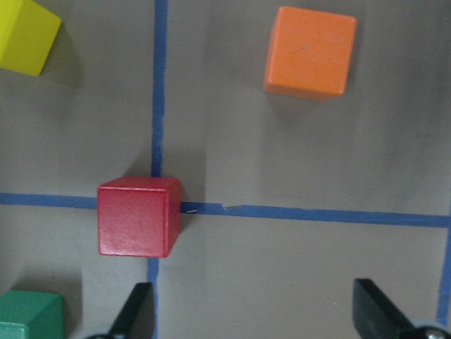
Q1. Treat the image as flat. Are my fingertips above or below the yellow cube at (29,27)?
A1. below

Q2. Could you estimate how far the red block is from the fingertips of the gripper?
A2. 10.0 centimeters

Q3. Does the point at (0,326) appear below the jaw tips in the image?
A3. yes

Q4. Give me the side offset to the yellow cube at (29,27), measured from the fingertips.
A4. left 14.8 centimeters

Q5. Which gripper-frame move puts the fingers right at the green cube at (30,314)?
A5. left 16.3 centimeters, down 6.3 centimeters, forward 8.3 centimeters

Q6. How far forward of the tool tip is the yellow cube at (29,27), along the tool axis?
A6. 8.0 centimeters

